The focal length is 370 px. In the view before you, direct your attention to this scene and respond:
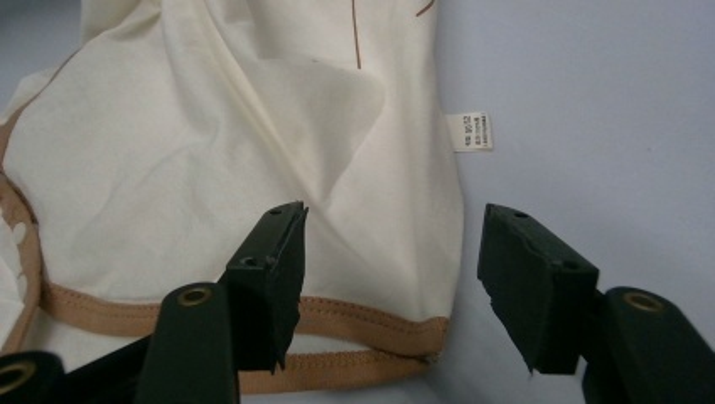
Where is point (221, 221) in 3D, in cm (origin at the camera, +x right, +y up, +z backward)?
(-4.6, -0.7, -12.4)

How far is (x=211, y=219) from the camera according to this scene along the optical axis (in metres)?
0.126

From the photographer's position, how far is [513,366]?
112 mm

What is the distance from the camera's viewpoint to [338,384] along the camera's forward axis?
0.380 feet

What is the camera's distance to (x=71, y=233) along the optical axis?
5.61 inches

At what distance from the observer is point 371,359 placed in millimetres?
108

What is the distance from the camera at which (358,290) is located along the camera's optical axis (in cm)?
10.9

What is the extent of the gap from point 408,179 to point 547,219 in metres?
0.054

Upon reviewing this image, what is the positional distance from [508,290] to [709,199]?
0.106 m

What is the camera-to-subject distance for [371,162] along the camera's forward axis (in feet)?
0.459

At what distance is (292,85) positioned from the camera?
0.160 metres

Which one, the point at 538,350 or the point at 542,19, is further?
the point at 542,19

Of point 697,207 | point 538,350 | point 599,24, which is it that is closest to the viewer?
point 538,350

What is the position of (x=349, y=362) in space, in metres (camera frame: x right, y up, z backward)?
(-0.002, -0.052, -0.117)

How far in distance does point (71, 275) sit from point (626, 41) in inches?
9.82

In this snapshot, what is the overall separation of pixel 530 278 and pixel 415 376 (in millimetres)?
61

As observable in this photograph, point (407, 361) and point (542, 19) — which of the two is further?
point (542, 19)

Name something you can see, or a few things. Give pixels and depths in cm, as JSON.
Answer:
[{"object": "small white care label", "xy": [473, 132], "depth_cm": 15.4}, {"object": "brown hem", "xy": [354, 315], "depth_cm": 10.3}]
